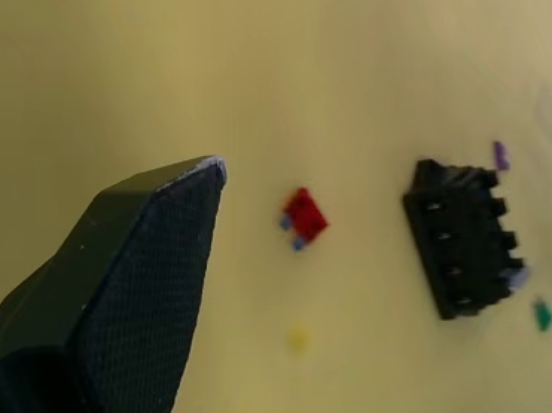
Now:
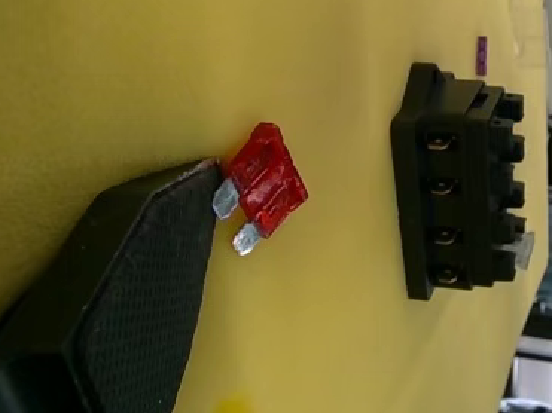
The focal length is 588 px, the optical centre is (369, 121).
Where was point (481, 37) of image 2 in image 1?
[496, 142]
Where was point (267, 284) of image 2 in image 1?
[313, 275]
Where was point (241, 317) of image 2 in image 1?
[298, 287]
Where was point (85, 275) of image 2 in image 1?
on the gripper
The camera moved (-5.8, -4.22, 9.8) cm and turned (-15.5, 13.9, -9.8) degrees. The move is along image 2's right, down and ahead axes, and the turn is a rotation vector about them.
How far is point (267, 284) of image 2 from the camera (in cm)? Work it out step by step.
In image 1: (313, 275)
Lens distortion: small
Corrected for the turn = (313, 275) rotated by (15.5, -13.9, 9.8) degrees = (154, 92)
Shift in y = 92 - 284 = -192 px
Pixels from centre = 92 - 121 = -29 px
Depth = (focal length · move down - pixels from centre · move ahead) / shift = (588 · (-4.22) - (-29) · 9.8) / (-192) = (-2481.36 - (-284.2)) / (-192) = -2197.16 / (-192) = 11.4 cm
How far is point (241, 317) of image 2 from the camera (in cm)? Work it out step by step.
In image 1: (298, 287)
Lens distortion: small
Corrected for the turn = (298, 287) rotated by (15.5, -13.9, 9.8) degrees = (136, 102)
Shift in y = 102 - 317 = -215 px
Pixels from centre = 102 - 121 = -19 px
Depth = (focal length · move down - pixels from centre · move ahead) / shift = (588 · (-4.22) - (-19) · 9.8) / (-215) = (-2481.36 - (-186.2)) / (-215) = -2295.16 / (-215) = 10.7 cm
